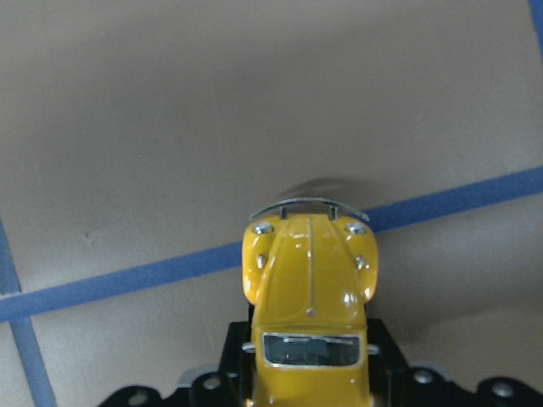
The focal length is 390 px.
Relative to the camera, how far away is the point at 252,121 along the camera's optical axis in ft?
0.533

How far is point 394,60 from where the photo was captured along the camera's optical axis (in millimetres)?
157

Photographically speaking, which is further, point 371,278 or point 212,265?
point 212,265

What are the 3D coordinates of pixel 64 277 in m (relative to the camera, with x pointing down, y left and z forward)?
(0.032, 0.092, 0.173)

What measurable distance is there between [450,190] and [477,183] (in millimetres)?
11

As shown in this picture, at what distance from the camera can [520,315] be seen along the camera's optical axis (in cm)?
15.9

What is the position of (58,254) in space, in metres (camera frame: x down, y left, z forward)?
(0.022, 0.095, 0.173)

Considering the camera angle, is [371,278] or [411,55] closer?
[371,278]

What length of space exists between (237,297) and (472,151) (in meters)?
0.113

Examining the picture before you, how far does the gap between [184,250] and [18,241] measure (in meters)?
0.075

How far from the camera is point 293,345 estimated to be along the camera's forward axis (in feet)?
0.397

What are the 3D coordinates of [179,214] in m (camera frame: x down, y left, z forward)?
(0.004, 0.040, 0.167)

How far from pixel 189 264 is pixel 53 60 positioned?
4.11 inches

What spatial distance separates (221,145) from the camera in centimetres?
16.4

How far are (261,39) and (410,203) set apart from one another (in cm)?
9.0

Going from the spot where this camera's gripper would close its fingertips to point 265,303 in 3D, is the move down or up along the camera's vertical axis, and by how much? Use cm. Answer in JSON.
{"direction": "up", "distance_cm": 2.6}

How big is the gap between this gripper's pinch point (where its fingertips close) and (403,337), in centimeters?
4.2

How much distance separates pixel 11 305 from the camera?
0.576 ft

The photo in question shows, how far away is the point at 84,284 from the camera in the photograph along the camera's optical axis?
0.172 m

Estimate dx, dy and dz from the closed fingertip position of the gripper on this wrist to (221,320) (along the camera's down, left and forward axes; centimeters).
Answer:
(-0.8, 3.5, 0.8)

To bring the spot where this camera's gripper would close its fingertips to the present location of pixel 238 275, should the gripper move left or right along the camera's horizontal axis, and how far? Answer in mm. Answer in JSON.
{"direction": "left", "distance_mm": 27}

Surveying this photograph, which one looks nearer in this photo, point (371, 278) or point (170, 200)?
point (371, 278)

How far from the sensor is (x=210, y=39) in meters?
0.162

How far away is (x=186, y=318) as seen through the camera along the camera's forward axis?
17.0 centimetres

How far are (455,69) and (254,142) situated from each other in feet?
0.277
